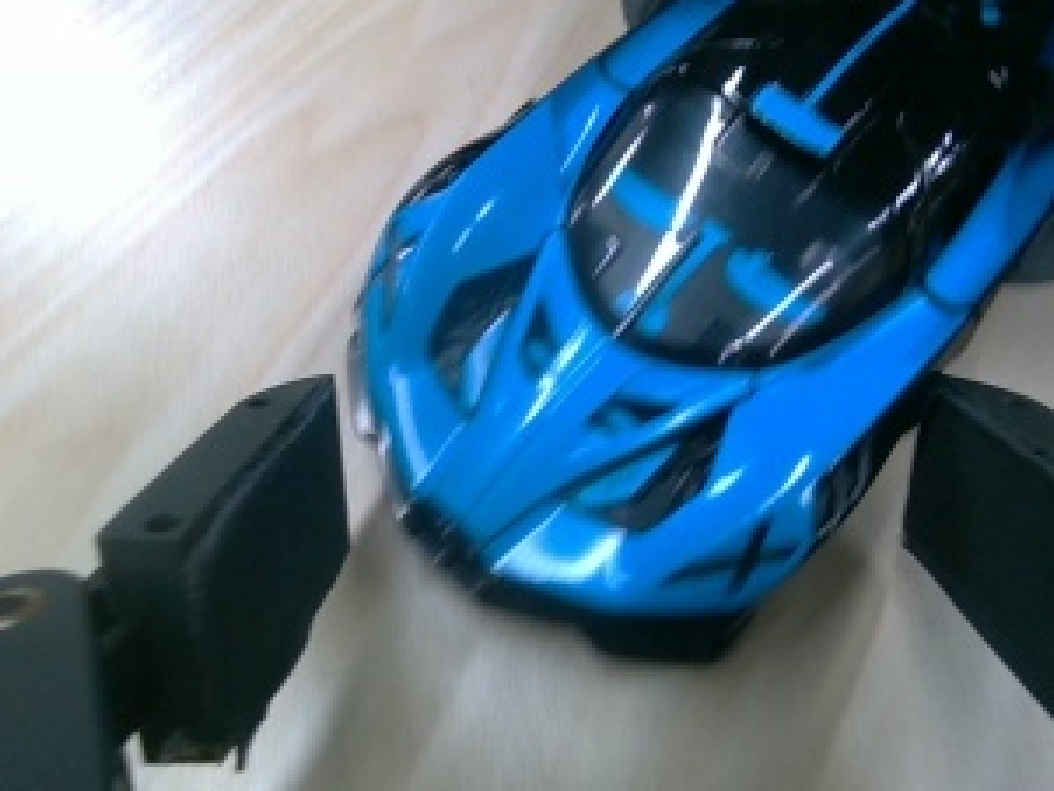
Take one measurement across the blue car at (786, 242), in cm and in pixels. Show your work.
Physical span ≈ 5.5 cm
Edge pixels: (557, 89), (950, 352)
Span in pixels = √((950 - 557)² + (352 - 89)²) = 473 px
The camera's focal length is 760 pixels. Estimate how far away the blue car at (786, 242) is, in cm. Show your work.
Depth = focal length · physical span / span in pixels = 760 · 5.5 / 473 = 8.8 cm
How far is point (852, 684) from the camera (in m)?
0.103
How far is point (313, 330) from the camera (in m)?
0.131
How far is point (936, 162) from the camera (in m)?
0.088
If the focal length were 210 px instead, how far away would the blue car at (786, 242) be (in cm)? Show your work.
Depth = focal length · physical span / span in pixels = 210 · 5.5 / 473 = 2.4 cm
